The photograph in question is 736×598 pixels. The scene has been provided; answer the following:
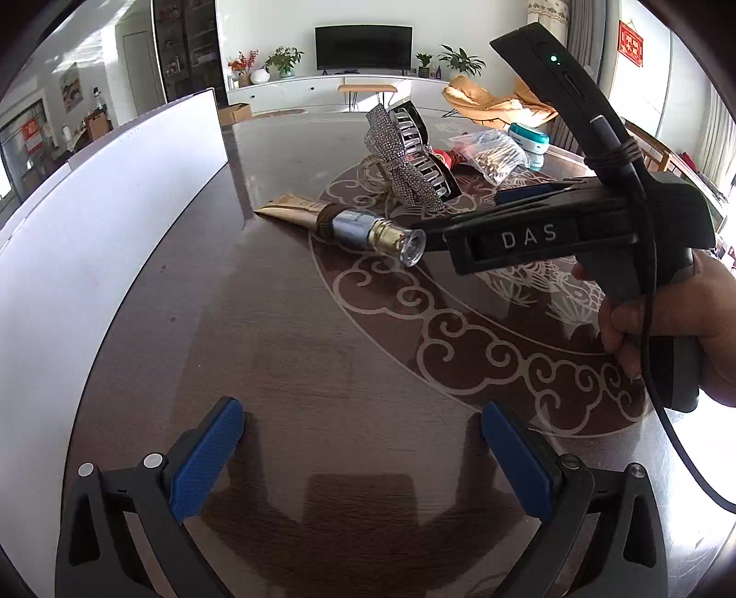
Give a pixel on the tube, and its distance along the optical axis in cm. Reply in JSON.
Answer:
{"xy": [341, 223], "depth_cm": 16.2}

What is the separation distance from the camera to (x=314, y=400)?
115 mm

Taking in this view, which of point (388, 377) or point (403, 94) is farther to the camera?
point (403, 94)

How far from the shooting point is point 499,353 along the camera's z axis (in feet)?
0.418

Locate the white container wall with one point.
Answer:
(92, 230)

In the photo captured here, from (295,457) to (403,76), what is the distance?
306.1 cm

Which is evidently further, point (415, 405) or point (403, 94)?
point (403, 94)

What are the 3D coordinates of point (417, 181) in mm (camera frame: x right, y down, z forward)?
(37, -93, 175)

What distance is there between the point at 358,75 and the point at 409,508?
10.198ft

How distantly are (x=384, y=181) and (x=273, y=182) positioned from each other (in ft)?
0.340

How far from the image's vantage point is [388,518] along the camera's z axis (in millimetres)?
86

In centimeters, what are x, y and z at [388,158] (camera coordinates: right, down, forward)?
(1.7, -10.9, 17.1)

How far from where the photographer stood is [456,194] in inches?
7.77

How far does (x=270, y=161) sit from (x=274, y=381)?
26.6 centimetres

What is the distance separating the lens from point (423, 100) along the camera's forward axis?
2.157 m

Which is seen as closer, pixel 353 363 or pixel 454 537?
pixel 454 537

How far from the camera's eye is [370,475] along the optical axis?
9.7 cm

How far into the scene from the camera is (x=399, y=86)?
206.2 cm

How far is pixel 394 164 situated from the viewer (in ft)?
0.563
